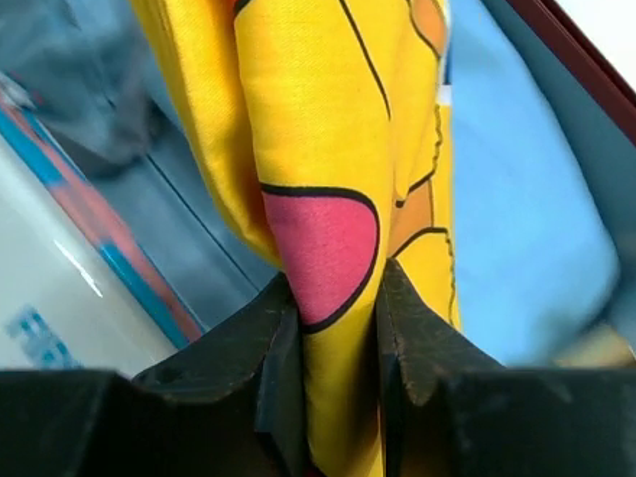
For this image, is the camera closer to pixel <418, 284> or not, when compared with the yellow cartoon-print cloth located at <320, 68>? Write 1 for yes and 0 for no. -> 0
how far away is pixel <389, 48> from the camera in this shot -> 12.0 centimeters
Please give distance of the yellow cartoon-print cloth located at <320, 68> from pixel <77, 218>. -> 20.3 centimeters
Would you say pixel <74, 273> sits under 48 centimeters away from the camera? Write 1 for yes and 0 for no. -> 1
